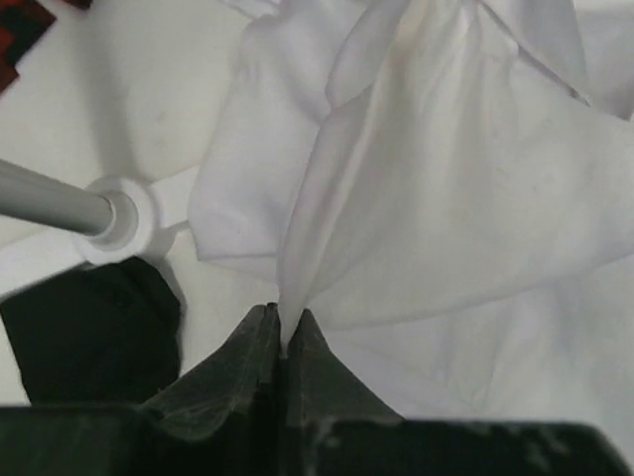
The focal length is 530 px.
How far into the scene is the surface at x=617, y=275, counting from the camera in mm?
227
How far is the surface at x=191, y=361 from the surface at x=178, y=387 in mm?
243
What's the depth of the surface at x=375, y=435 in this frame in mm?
34
